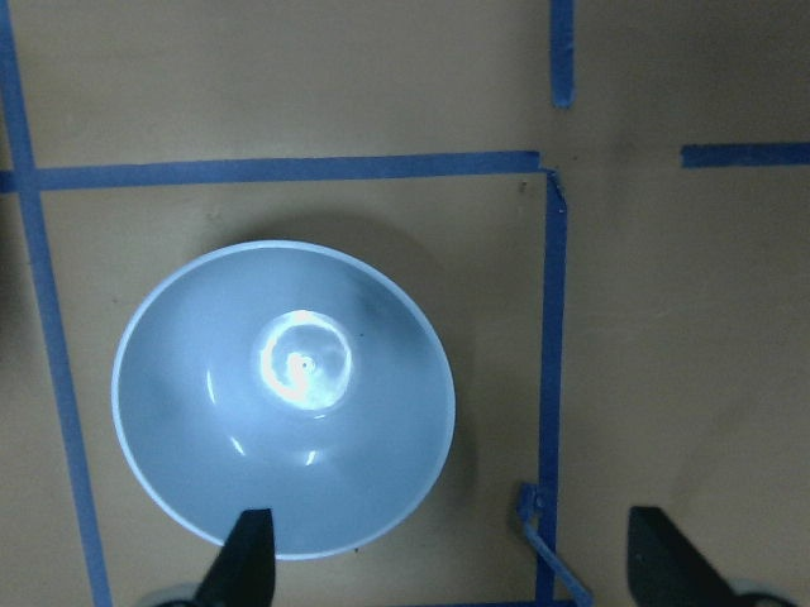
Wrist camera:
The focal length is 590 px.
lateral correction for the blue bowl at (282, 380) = Left
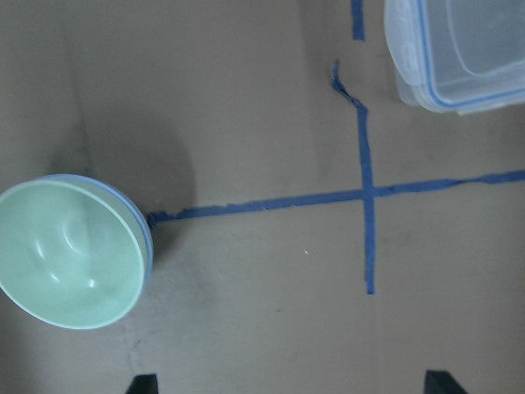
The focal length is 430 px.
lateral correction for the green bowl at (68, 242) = Left
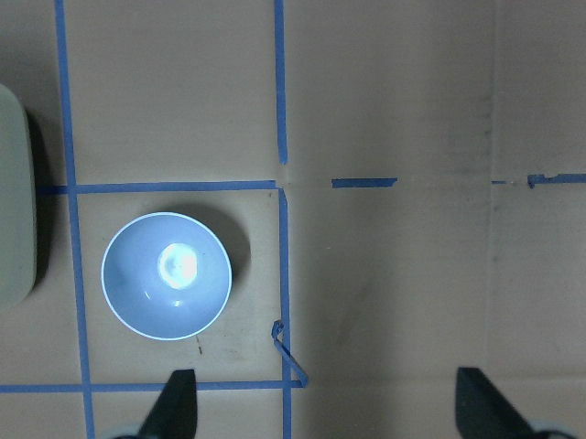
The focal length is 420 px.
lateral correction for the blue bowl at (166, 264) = Left
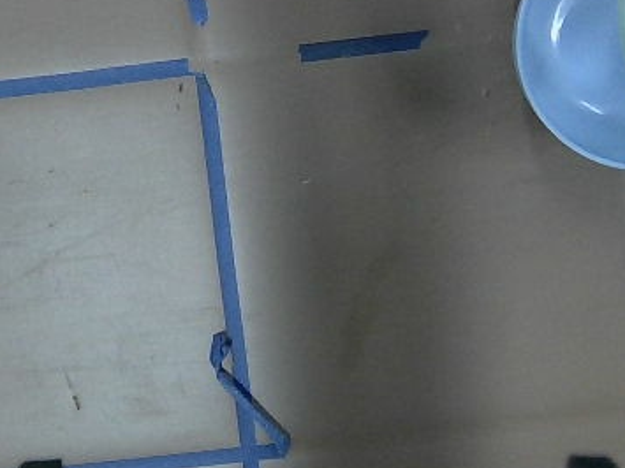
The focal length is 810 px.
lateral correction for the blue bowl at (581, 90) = Right
